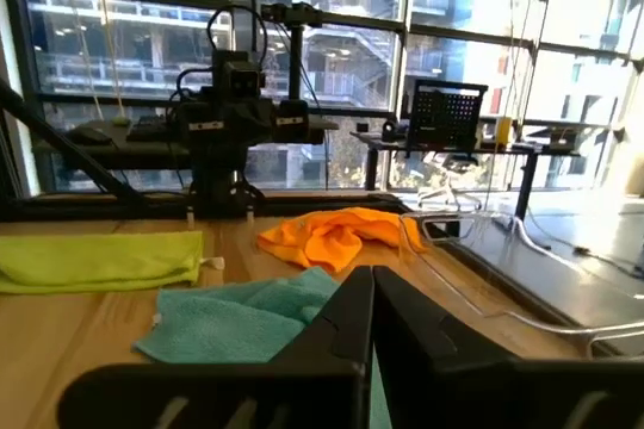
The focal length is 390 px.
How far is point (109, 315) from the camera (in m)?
0.401
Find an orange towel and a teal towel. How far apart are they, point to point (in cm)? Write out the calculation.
Orange towel: pixel (316, 238), depth ≈ 60.8 cm
Teal towel: pixel (224, 325), depth ≈ 39.9 cm
Difference in the image plane ≈ 11.6 cm
Depth difference = 60.8 - 39.9 = 20.9 cm
Total distance = √(difference in the image plane² + depth difference²) = √(11.6² + 20.9²) = 23.9 cm
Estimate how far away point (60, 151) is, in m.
0.655
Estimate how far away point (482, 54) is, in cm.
344.7
